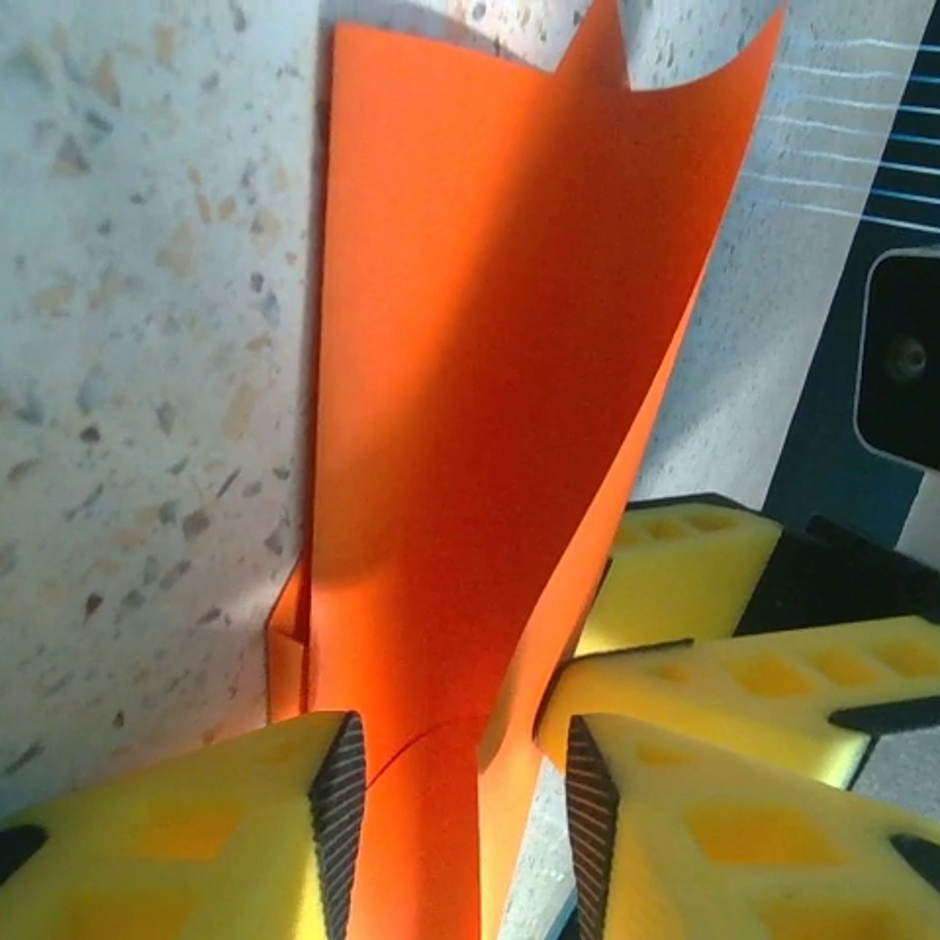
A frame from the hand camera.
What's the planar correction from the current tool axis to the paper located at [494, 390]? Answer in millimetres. It's 4 mm to the right and 35 mm up in the gripper's frame.
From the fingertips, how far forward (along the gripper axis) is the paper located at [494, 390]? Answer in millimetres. Roughly 31 mm ahead of the tips.
